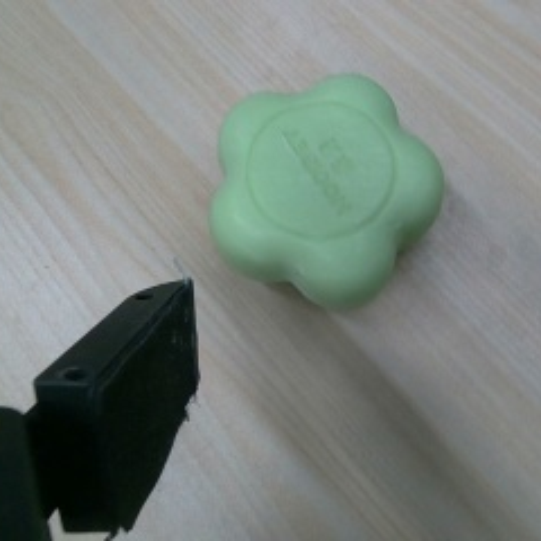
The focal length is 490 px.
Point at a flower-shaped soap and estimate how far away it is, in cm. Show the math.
Location: (327, 197)
Edge pixels: (219, 141), (426, 224)
Size in the image = √((426 − 219)² + (224 − 141)²) = 223 px
Physical size ≈ 6.1 cm
Depth = focal length × physical size ÷ size in the image = 490 × 6.1 ÷ 223 = 13.4 cm
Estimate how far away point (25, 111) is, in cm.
17.0
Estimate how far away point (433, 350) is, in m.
0.152
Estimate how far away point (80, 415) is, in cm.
6.2
